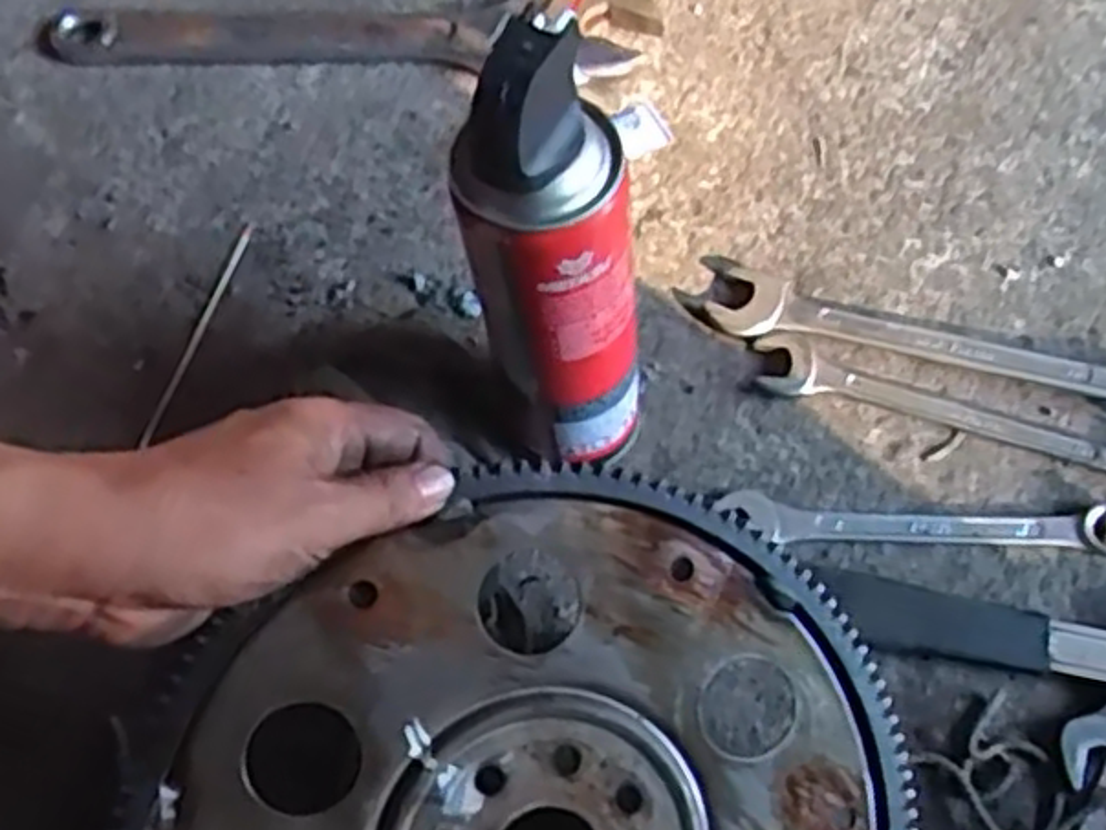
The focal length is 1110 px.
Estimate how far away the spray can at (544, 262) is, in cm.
45.5
